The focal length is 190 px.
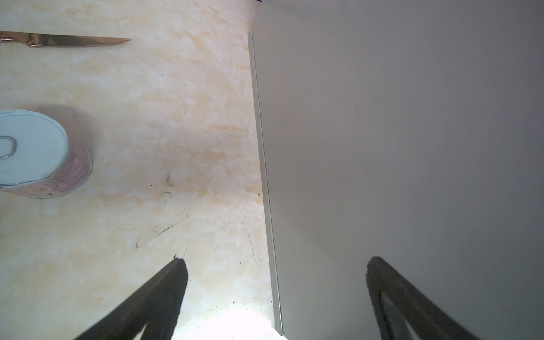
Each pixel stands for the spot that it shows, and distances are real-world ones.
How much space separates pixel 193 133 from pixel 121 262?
0.190m

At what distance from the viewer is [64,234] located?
221 millimetres

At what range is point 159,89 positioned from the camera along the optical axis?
12.47 inches

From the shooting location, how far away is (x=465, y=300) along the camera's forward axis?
10.6 cm

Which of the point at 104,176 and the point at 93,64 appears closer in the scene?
the point at 104,176

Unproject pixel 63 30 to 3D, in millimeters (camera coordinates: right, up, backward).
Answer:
(-315, 183, -283)

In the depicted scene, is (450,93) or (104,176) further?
(104,176)

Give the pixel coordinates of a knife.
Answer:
[64, 41]

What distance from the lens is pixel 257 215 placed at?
324mm

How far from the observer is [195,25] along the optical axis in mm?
386

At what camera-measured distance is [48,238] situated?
21.5 cm

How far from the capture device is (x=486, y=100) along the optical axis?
9.9 cm

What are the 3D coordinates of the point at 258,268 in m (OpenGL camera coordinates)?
(-0.025, -0.157, -0.299)

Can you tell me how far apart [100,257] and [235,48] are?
40.4 centimetres

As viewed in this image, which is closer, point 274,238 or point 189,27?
point 274,238

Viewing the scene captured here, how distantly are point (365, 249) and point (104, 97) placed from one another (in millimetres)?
383

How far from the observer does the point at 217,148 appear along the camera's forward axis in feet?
1.078

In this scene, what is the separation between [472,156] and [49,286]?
0.387 meters
